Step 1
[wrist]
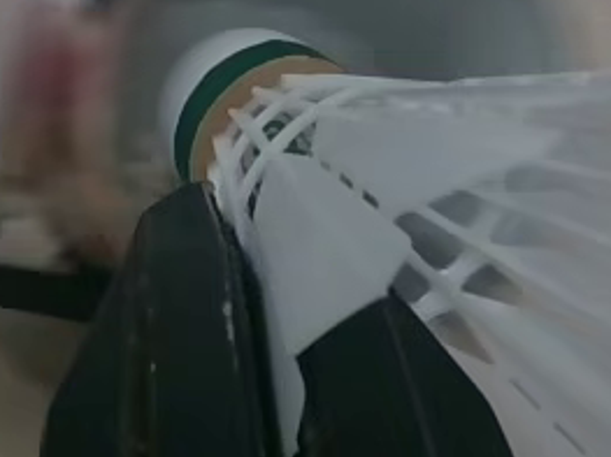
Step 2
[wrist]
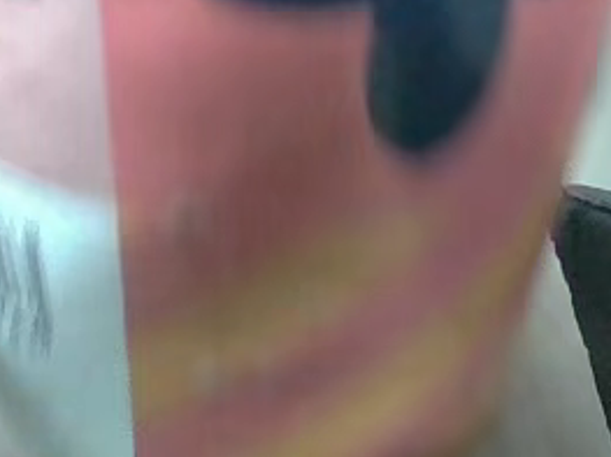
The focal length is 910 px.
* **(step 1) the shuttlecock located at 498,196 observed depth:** 109 millimetres.
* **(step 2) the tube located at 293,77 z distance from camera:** 60 millimetres.
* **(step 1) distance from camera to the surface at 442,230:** 106 millimetres.
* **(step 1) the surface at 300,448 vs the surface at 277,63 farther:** The surface at 277,63.
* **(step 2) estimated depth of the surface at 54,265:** 70 millimetres.
